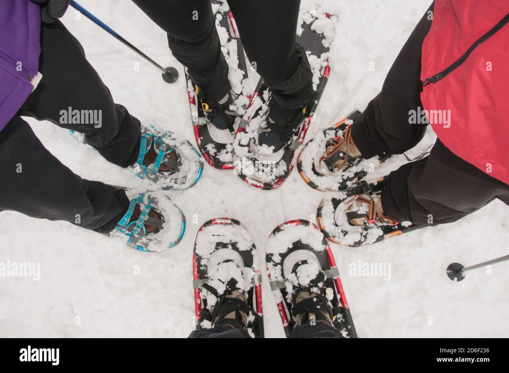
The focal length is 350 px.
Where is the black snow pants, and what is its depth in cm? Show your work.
Pixel: (295, 333)
Edges: (190, 335), (338, 332)
Apparent span = √((338 - 190)² + (335 - 332)²) = 148 px
Physical span ≈ 39.8 cm
Distance from the camera = focal length × physical span / apparent span = 350 × 39.8 / 148 = 94.1 cm
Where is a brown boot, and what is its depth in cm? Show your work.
Pixel: (315, 315)
Edges: (296, 298), (331, 325)
Apparent span = √((331 - 296)² + (325 - 298)²) = 44 px
Physical span ≈ 13.8 cm
Distance from the camera = focal length × physical span / apparent span = 350 × 13.8 / 44 = 109.8 cm
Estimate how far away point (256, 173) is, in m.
1.246
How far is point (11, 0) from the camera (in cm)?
67.4
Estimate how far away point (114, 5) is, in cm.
140.5
